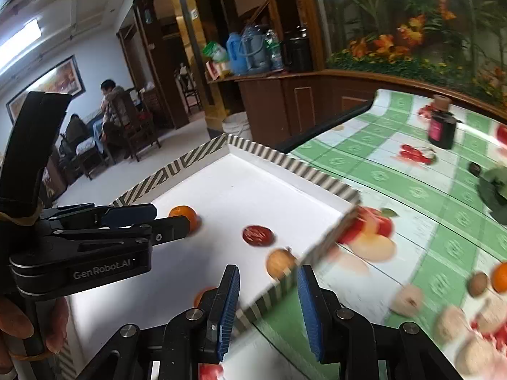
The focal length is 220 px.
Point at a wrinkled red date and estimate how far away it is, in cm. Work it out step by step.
Position in the image: (256, 235)
Edges: (242, 235), (273, 236)
Size in the image = √((273 − 242)² + (236 − 235)²) = 31 px
Physical size ≈ 2.9 cm
Depth = focal length × physical size / size in the image = 220 × 2.9 / 31 = 20.6 cm
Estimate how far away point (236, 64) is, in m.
1.34
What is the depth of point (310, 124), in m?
1.36
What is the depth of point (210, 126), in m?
2.17
